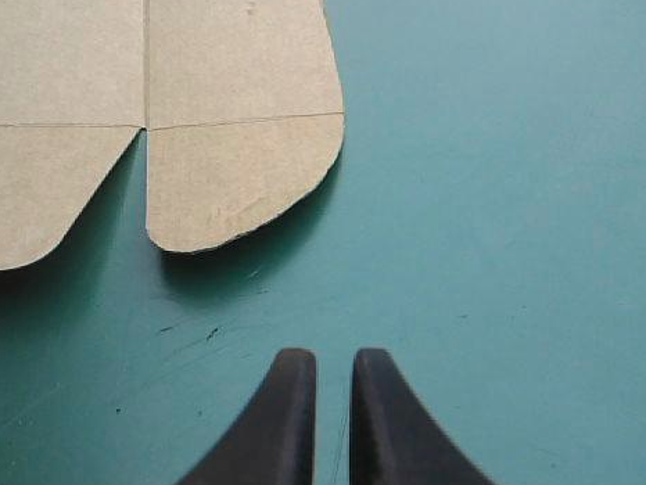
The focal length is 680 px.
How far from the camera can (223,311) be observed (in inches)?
10.84

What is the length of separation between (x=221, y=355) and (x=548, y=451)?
0.409ft

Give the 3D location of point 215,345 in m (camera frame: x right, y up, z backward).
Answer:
(-0.042, -0.040, -0.267)

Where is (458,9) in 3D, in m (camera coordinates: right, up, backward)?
(0.077, 0.132, -0.384)

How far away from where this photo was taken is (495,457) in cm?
24.8

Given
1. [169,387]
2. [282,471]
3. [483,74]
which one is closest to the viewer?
[282,471]

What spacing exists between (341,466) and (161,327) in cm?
8.7

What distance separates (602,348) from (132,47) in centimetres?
25.5

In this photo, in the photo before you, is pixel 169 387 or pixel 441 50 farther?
pixel 441 50

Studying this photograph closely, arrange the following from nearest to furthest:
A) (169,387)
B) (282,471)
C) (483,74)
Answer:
(282,471) → (169,387) → (483,74)

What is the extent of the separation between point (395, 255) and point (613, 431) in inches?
4.14

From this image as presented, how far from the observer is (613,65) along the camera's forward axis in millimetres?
361

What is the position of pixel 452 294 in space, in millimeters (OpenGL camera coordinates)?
(53, -21, -283)

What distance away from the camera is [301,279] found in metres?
0.284

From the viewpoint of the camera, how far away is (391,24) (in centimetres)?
37.5

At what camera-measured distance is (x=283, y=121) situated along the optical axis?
1.014 ft

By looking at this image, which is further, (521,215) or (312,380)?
(521,215)

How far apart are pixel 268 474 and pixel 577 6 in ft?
1.242

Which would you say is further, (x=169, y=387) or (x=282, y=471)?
(x=169, y=387)

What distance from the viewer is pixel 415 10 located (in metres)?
0.383

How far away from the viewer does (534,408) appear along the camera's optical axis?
0.258m

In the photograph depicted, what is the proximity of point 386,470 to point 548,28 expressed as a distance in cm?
34.8

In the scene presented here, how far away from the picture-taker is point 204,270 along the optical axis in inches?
11.21
